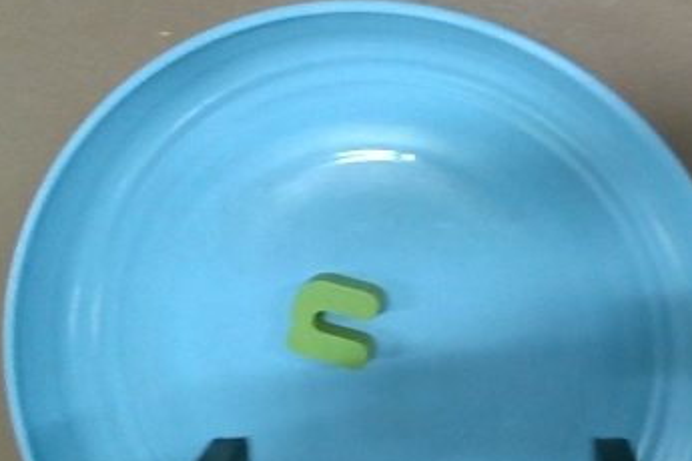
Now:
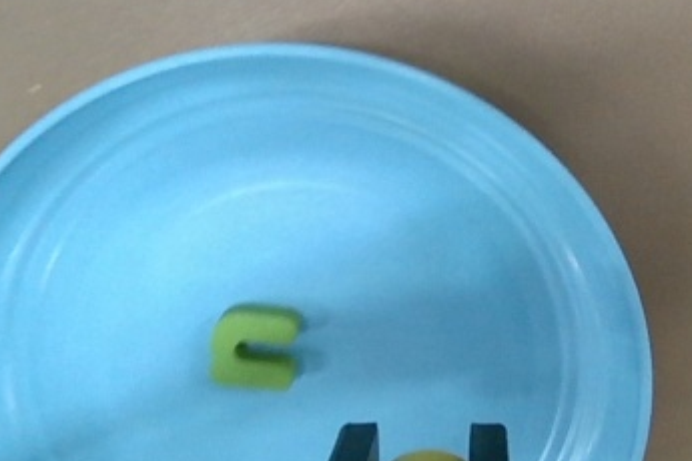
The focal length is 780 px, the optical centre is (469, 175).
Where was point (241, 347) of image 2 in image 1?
[320, 318]
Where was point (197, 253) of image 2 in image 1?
[292, 216]
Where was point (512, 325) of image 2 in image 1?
[605, 336]
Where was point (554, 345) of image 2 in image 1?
[648, 364]
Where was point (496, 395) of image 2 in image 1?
[579, 411]
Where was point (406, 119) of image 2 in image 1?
[520, 100]
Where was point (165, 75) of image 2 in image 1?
[285, 26]
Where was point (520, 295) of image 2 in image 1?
[618, 304]
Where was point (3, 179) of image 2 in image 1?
[118, 113]
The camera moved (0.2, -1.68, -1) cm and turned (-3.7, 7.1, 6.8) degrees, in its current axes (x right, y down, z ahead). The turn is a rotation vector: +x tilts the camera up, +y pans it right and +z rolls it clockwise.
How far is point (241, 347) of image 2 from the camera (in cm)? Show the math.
Match in image 1: (320, 318)
Lens distortion: small
Corrected for the turn = (320, 318) rotated by (3.7, -7.1, -6.8) degrees = (235, 293)
Parallax in y = 293 - 347 = -54 px
Pixels from centre = 293 - 175 = 118 px
Depth = (focal length × move down - pixels from centre × move ahead) / parallax = (780 × (-1.68) - 118 × (-1)) / (-54) = (-1310.4 - (-118)) / (-54) = -1192.4 / (-54) = 22.1 cm
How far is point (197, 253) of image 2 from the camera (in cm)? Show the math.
Match in image 1: (292, 216)
Lens distortion: small
Corrected for the turn = (292, 216) rotated by (3.7, -7.1, -6.8) degrees = (191, 193)
Parallax in y = 193 - 253 = -60 px
Pixels from centre = 193 - 175 = 18 px
Depth = (focal length × move down - pixels from centre × move ahead) / parallax = (780 × (-1.68) - 18 × (-1)) / (-60) = (-1310.4 - (-18)) / (-60) = -1292.4 / (-60) = 21.5 cm
